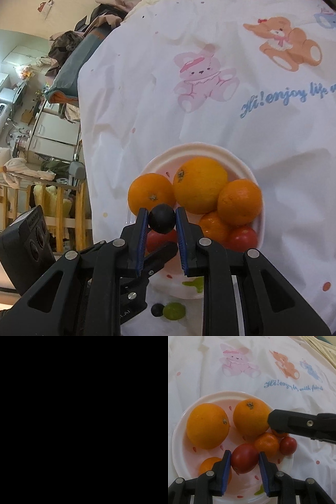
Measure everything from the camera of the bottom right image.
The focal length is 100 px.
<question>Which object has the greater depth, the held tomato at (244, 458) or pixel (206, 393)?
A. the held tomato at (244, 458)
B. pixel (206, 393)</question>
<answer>B</answer>
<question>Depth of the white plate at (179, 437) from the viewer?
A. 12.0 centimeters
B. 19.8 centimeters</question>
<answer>A</answer>
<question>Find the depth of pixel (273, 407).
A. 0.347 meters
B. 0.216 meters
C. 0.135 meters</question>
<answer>B</answer>
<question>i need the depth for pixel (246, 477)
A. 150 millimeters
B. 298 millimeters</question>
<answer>A</answer>
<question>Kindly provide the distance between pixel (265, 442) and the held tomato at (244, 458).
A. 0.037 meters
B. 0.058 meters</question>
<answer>B</answer>
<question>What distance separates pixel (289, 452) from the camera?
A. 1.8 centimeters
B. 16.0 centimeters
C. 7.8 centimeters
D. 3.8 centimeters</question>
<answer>B</answer>
